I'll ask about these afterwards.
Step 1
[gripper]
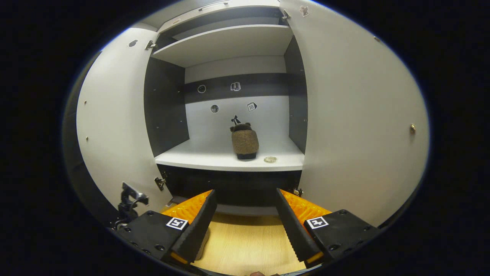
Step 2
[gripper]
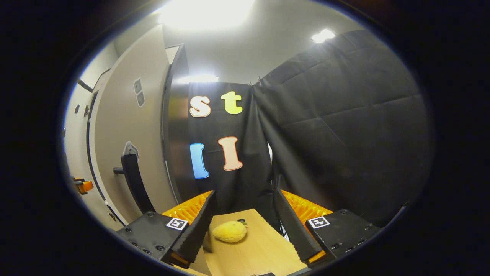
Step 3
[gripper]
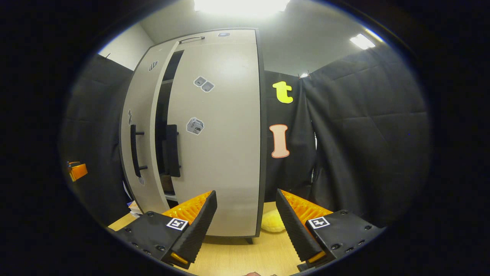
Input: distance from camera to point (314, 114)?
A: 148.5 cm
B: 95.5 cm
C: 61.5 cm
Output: B
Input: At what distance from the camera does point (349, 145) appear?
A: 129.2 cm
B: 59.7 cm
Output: B
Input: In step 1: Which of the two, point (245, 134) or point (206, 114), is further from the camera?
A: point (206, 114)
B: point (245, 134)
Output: A
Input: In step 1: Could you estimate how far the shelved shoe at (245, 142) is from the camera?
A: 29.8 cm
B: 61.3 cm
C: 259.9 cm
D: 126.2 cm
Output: A
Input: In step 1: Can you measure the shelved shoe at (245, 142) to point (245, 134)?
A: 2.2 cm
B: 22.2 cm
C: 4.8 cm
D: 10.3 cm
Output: A
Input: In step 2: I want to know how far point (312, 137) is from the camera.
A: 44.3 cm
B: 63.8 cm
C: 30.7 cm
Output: B
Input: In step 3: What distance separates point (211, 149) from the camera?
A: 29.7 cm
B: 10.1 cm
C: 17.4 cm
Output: A
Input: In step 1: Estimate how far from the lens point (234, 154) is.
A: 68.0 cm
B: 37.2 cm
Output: B
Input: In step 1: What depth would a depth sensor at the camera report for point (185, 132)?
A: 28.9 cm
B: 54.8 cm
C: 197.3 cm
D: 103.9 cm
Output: B
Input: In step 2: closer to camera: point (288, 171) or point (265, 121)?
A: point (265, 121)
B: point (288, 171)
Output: B
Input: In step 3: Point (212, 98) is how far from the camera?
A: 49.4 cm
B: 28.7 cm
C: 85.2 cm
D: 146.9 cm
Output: B
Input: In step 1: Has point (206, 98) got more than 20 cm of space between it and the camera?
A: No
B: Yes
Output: B
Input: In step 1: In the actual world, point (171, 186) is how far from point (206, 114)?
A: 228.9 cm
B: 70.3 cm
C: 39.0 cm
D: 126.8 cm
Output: C
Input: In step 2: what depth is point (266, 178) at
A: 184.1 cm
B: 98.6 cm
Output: B
